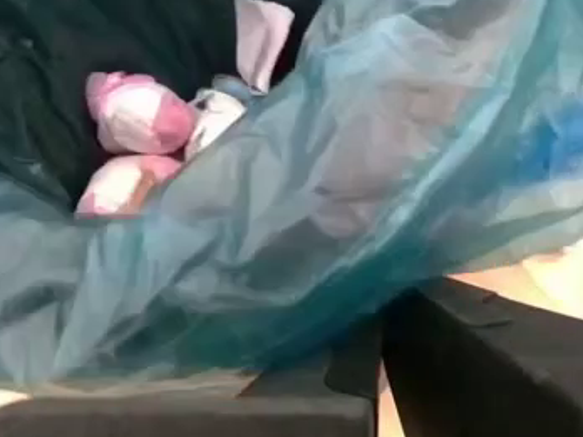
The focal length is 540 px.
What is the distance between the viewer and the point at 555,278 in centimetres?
28.6

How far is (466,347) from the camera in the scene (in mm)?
64

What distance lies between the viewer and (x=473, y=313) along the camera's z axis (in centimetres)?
6.8

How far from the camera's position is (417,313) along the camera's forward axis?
8.1cm

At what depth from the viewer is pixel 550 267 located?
29.1cm

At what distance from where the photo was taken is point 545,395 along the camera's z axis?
1.84 inches
